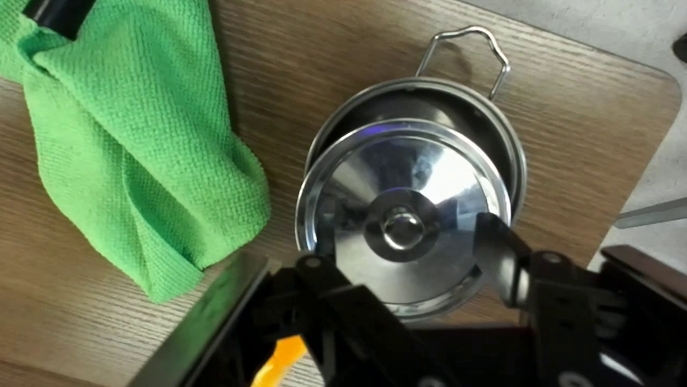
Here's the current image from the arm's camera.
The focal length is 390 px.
which farther the spot at pixel (x=552, y=305) or the crumpled green cloth near (x=139, y=145): The crumpled green cloth near (x=139, y=145)
more distant of the spot at pixel (x=589, y=24) / the spot at pixel (x=501, y=140): The spot at pixel (x=589, y=24)
the crumpled green cloth near (x=139, y=145) to the spot at pixel (x=454, y=190) dist: 0.135 metres
the spot at pixel (x=360, y=108) observed depth: 0.179 metres
depth to the spot at pixel (x=277, y=186): 0.214 metres
